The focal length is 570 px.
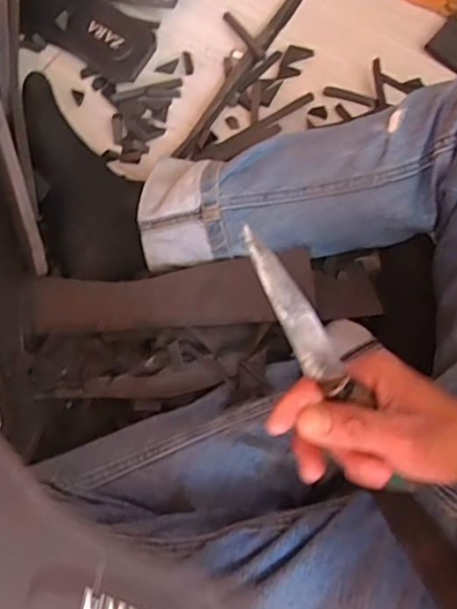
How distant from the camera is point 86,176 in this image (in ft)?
1.667

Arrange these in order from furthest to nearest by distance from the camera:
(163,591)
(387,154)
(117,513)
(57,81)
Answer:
1. (57,81)
2. (387,154)
3. (117,513)
4. (163,591)

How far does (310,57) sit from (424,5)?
0.537 feet

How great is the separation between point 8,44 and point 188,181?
0.229 metres

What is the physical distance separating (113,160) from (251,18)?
0.840ft

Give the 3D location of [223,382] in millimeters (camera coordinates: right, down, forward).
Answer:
(-5, 68, 510)

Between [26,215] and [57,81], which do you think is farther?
[57,81]

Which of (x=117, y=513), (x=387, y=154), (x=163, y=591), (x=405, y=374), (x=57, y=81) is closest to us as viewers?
(x=163, y=591)

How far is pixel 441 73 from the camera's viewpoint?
0.661 m

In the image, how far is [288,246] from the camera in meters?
0.532

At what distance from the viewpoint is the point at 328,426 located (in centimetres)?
31.9

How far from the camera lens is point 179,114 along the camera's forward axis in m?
0.615

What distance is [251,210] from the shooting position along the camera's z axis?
1.657 feet

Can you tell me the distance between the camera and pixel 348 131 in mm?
510

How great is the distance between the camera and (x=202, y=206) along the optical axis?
503 millimetres

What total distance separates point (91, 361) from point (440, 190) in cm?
33.0

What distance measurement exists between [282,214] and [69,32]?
13.01 inches

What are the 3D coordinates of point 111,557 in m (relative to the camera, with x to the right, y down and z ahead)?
(-0.060, 0.129, 0.299)

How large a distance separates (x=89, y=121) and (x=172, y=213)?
0.624ft

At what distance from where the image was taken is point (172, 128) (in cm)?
60.7

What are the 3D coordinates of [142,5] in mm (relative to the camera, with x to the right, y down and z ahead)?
(-98, -343, 618)

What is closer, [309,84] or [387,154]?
[387,154]

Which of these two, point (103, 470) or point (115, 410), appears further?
point (115, 410)
